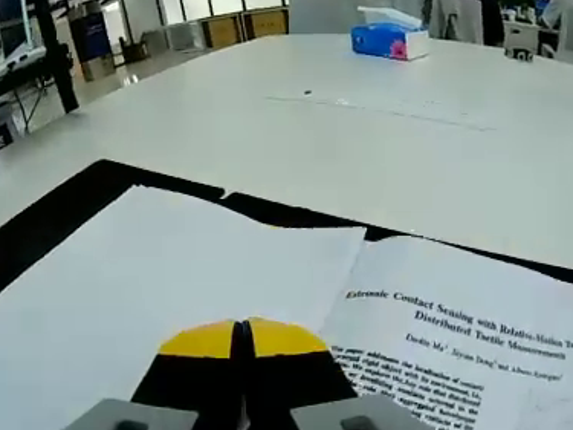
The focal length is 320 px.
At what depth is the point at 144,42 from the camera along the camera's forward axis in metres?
4.808

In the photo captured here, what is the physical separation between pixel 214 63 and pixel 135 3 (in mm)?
5862

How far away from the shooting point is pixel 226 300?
0.149m

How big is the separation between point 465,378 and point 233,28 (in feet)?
19.988

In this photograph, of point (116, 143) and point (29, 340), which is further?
point (116, 143)

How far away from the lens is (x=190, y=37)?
16.282ft

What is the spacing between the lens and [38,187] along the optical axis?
0.278 m

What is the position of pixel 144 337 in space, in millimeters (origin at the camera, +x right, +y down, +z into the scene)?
(-64, 59, 133)

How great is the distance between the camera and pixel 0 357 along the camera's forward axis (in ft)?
0.370

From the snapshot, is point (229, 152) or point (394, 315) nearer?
point (394, 315)

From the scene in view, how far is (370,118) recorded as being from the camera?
0.311 m

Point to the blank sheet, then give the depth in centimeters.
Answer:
(133, 309), 14.6 centimeters

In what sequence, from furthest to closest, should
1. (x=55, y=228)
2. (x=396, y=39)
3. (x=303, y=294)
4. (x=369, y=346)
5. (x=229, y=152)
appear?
(x=396, y=39)
(x=229, y=152)
(x=55, y=228)
(x=303, y=294)
(x=369, y=346)

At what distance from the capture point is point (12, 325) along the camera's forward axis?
133 mm

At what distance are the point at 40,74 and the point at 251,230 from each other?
0.519 meters

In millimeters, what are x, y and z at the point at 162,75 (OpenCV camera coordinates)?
(-284, -324, 660)

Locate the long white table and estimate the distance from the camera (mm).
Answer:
[439,141], 257 mm

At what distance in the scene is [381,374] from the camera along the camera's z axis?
106 millimetres

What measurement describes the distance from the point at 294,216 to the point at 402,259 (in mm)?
74

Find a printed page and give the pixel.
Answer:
(500, 355)
